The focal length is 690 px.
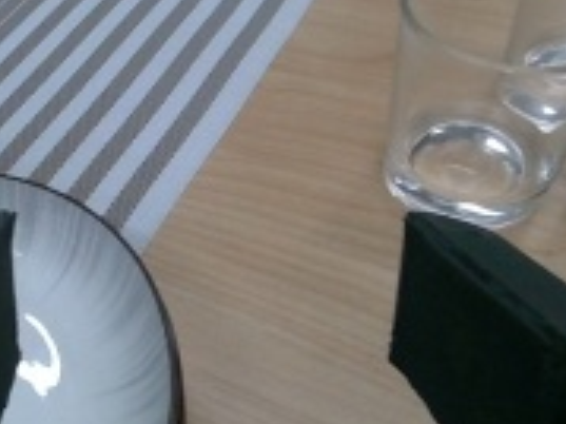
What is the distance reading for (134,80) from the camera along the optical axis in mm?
348

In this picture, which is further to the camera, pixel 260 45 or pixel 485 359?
pixel 260 45

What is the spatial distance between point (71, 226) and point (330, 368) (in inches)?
4.10

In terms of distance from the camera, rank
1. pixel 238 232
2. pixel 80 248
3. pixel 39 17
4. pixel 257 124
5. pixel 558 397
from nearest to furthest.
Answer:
pixel 558 397, pixel 80 248, pixel 238 232, pixel 257 124, pixel 39 17

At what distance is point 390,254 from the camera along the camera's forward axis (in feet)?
0.93

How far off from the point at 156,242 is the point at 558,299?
21.6cm

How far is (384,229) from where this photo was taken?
0.953 ft

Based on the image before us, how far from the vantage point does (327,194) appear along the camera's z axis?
301 millimetres

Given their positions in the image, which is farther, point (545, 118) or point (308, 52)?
point (308, 52)

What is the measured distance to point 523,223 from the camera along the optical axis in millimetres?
294

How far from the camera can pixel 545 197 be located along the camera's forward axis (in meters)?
0.30

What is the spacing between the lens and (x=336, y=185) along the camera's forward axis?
30.5 centimetres

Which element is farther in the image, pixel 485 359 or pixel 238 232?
pixel 238 232

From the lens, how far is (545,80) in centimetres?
22.6

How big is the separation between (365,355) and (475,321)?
171mm

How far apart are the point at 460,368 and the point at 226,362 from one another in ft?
0.55

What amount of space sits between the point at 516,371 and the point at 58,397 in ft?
0.59

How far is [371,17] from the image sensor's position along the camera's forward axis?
0.38m

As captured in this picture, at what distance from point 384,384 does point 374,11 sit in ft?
0.72

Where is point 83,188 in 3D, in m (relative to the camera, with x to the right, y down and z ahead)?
(-0.090, -0.011, 0.301)

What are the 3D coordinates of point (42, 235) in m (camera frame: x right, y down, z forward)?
(-0.087, 0.009, 0.240)

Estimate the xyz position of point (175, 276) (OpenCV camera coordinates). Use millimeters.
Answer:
(-43, 26, 272)

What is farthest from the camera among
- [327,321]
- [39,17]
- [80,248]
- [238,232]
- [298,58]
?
[39,17]
